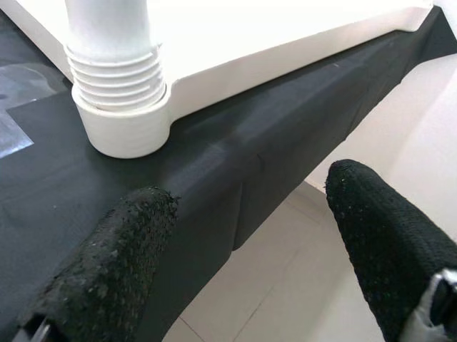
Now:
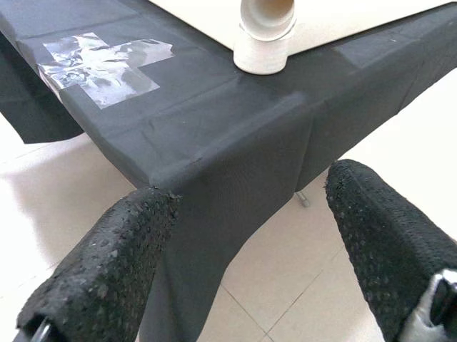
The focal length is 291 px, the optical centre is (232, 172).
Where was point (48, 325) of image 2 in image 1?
on the gripper
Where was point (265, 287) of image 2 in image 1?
[218, 308]
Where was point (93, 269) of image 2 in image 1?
on the gripper
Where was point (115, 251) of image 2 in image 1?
on the gripper
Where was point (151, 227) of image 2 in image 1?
on the gripper
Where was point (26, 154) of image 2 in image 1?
out of view
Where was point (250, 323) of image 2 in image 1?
out of view
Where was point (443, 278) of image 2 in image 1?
on the gripper
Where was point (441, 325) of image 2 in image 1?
on the gripper
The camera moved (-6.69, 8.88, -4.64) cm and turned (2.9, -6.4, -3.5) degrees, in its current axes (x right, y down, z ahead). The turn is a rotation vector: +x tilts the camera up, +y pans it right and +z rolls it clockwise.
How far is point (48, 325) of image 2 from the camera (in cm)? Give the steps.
Same point in image 1: it moves with the camera, so can't triangulate
Depth by eye ≈ 5.4 cm
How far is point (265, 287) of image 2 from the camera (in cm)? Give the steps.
Same point in image 1: (218, 308)
Lens distortion: small
Without the rotation = (218, 308) rotated by (-2.9, 6.4, 3.5) degrees = (242, 326)
Disparity in y = 326 − 287 = 39 px
Pixels from centre = 326 − 172 = 154 px
Depth = (focal length × move down − pixels from centre × move ahead) ÷ disparity = (291 × 8.88 − 154 × (-4.64)) ÷ 39 = (2584.08 − (-714.56)) ÷ 39 = 3298.64 ÷ 39 = 84.6 cm
